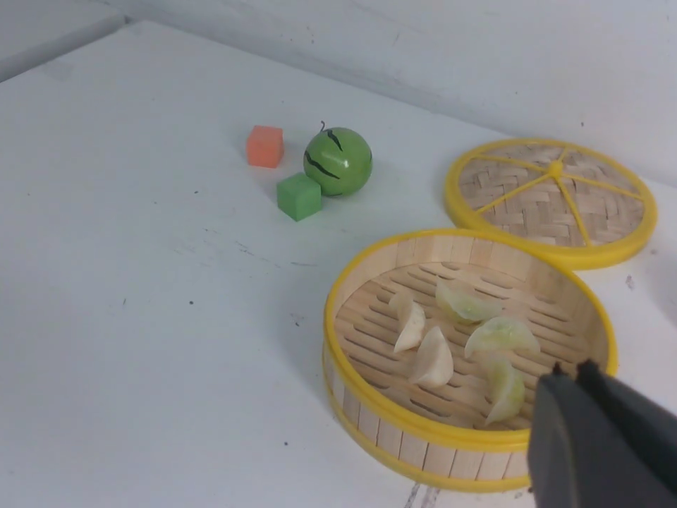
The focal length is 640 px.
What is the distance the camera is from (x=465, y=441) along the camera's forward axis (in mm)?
419

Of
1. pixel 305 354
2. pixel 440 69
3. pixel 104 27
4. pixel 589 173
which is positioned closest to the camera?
pixel 305 354

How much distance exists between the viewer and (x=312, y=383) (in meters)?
0.526

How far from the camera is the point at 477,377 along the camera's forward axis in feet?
1.638

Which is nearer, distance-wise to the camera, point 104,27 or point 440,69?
point 440,69

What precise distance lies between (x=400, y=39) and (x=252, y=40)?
27.1 cm

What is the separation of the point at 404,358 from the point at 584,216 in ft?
0.889

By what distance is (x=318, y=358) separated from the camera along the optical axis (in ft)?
1.792

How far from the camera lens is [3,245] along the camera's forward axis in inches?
25.88

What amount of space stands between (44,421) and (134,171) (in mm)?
351

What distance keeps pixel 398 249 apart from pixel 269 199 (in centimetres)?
20.7

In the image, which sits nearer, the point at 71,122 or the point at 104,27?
the point at 71,122

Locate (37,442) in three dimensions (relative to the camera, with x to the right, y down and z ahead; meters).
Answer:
(-0.230, 0.143, 0.482)

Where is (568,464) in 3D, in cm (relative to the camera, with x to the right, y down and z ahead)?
(3.0, 2.8, 8.5)

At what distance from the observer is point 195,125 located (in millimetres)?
845

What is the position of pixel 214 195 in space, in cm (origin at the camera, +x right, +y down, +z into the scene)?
(-14.2, -6.7, 72.6)

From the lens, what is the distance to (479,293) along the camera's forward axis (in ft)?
1.866

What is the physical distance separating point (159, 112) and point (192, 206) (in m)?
0.230

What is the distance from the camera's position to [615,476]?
83 mm

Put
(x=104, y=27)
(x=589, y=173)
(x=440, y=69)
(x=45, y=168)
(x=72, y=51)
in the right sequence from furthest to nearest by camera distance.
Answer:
(x=104, y=27)
(x=72, y=51)
(x=440, y=69)
(x=45, y=168)
(x=589, y=173)

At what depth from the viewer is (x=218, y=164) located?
0.776m

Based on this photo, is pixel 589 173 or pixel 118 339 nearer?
pixel 118 339

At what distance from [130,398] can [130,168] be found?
0.345 metres
